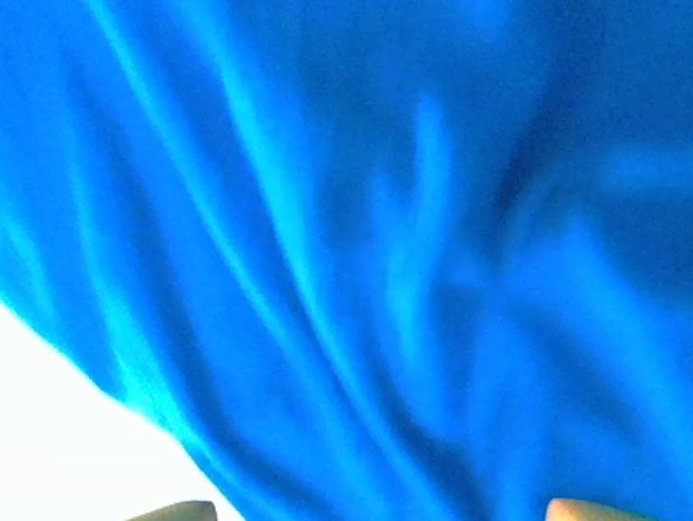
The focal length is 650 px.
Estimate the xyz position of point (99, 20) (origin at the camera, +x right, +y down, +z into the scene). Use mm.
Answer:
(-66, -64, 177)

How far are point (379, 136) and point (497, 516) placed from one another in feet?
0.33

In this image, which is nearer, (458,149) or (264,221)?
(458,149)

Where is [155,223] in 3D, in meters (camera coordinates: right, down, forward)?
(-0.053, -0.010, 0.182)

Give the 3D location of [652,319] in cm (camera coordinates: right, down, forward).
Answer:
(6.6, 1.3, 13.7)

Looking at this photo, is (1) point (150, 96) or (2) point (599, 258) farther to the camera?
(1) point (150, 96)

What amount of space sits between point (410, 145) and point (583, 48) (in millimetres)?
42

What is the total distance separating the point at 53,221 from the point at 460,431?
0.13 metres

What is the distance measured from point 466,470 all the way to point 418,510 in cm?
1.8

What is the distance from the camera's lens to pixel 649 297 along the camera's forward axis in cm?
13.6

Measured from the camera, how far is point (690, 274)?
0.13 meters

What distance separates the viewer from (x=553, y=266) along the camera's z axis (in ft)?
0.47

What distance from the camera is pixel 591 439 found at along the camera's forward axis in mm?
148

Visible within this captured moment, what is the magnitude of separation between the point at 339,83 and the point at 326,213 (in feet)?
0.10

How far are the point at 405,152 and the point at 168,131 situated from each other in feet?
0.21

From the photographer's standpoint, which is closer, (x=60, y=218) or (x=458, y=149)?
(x=458, y=149)

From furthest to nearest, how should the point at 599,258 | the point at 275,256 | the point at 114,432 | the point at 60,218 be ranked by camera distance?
the point at 114,432, the point at 60,218, the point at 275,256, the point at 599,258

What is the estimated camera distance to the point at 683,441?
140 mm

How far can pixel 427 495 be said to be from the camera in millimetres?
165

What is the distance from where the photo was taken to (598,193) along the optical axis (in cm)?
13.6

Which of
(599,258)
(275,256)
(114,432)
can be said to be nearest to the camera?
(599,258)

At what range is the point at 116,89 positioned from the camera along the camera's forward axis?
18.0 centimetres

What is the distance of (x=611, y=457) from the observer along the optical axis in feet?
0.48
